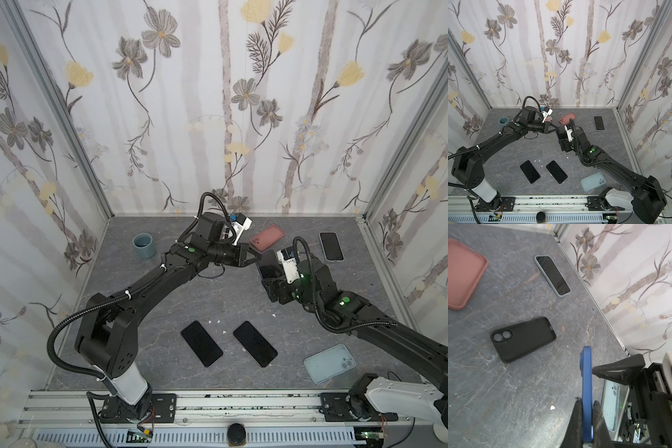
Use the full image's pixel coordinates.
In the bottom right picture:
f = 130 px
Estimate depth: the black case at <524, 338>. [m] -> It's roughly 0.341 meters from the lens.
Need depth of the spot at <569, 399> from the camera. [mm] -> Estimated at 346 millimeters.
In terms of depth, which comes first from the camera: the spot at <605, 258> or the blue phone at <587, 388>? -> It's the blue phone at <587, 388>.
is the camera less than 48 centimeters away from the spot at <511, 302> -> yes
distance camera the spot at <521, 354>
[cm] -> The depth is 32.5 centimeters.
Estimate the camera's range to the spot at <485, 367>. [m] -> Somewhere near 0.285 meters.
